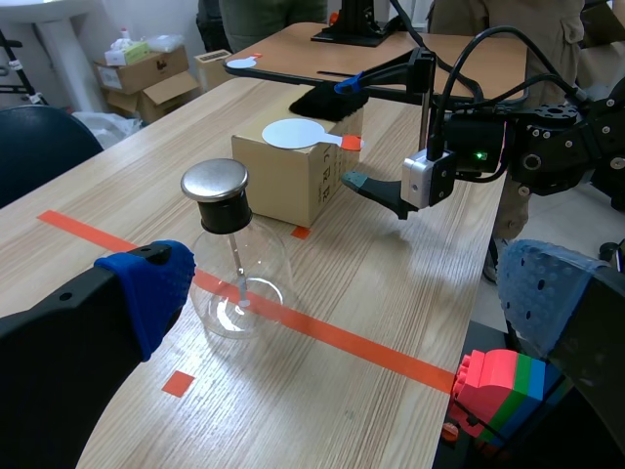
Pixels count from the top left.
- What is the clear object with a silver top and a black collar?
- It is a glass bottle or dispenser.
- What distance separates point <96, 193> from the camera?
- 0.526 m
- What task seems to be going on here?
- Robot arms handling tabletop objects
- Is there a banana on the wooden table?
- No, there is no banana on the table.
